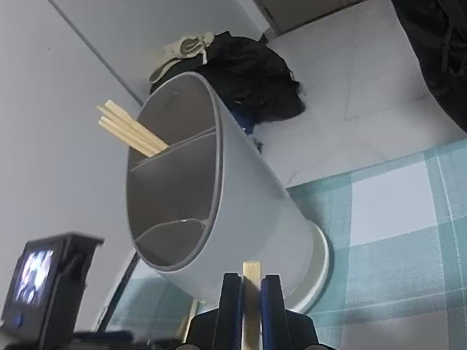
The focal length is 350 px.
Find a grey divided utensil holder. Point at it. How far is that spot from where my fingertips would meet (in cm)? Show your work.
Where the fingertips would meet: at (256, 290), depth ≈ 12.9 cm
Grey divided utensil holder: at (198, 178), depth ≈ 23.5 cm
Ahead = object depth − fingertip depth = 23.5 − 12.9 = 10.6 cm
Right of the fingertips ≈ -3.8 cm
Down from the fingertips ≈ -4.8 cm
Distance = √(ahead² + right² + down²) = √(10.6² + (-3.8)² + (-4.8)²) = 12.2 cm
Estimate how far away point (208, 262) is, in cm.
20.2
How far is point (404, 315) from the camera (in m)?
0.205
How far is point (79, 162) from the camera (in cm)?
112.4
